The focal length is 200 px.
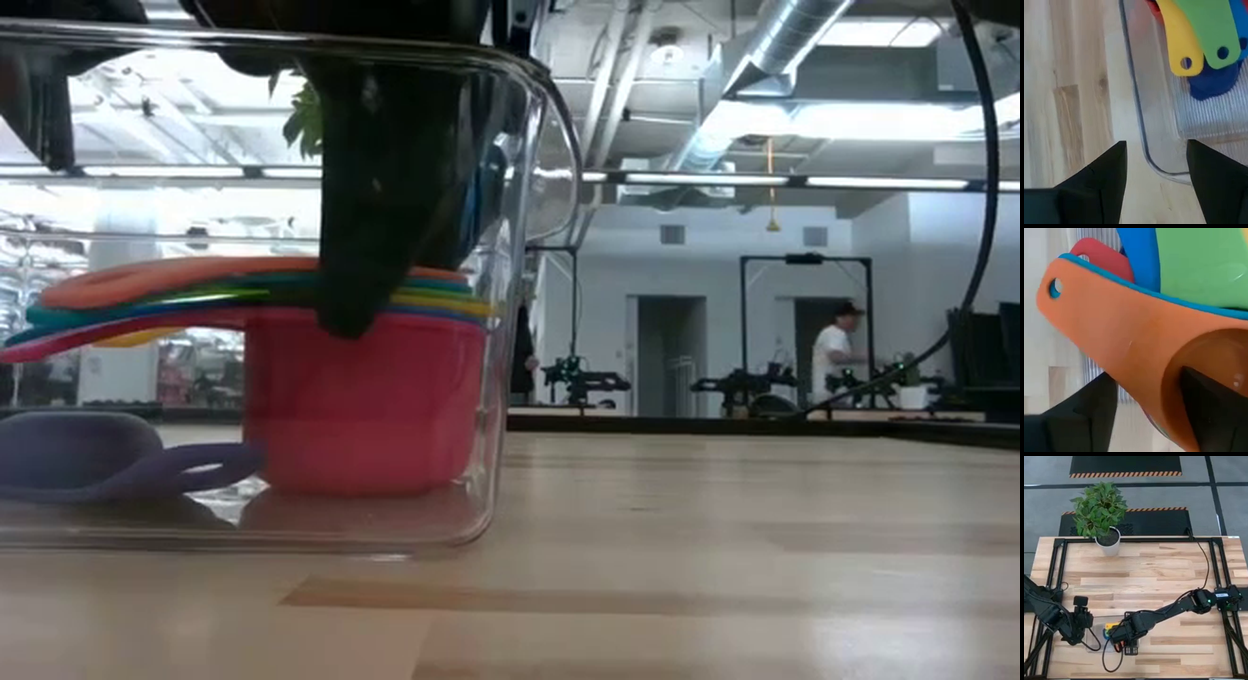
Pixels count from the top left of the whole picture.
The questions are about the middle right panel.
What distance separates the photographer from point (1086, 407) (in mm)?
63

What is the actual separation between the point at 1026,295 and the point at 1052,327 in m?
0.03

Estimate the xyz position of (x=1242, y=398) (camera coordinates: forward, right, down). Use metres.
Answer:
(0.071, 0.037, 0.020)

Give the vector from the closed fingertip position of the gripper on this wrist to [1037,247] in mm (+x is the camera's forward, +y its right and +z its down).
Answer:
(41, -82, -89)

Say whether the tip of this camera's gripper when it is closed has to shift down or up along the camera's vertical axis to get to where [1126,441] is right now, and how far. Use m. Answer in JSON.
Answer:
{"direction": "down", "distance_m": 0.064}

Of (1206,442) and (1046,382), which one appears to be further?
(1046,382)

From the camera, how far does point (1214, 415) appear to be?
7.2cm

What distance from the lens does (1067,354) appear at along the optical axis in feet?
0.52

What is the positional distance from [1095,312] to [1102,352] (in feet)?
0.06

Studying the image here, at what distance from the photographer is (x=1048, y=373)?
16.0 cm

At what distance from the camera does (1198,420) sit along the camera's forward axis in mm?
85

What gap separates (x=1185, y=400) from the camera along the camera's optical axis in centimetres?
9.8

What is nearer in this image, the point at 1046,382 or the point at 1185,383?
the point at 1185,383

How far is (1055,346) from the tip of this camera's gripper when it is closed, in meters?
0.09

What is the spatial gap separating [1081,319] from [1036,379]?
100mm

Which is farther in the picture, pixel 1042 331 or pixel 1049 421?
pixel 1042 331

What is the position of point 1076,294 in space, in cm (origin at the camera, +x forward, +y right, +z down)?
(8.9, -2.6, -2.0)

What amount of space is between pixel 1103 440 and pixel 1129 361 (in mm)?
31

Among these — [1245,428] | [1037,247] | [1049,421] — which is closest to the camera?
[1049,421]

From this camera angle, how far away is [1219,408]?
0.07 metres

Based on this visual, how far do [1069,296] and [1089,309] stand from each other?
1.2cm

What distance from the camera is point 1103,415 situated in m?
0.07

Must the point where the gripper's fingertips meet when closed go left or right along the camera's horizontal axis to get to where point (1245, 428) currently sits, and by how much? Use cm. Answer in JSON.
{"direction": "right", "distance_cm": 2.2}

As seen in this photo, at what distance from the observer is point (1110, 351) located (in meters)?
0.09

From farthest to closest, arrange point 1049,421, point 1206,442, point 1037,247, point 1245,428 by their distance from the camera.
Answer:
point 1037,247
point 1206,442
point 1245,428
point 1049,421

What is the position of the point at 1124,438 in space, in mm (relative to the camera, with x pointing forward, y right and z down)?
(165, -10, 81)
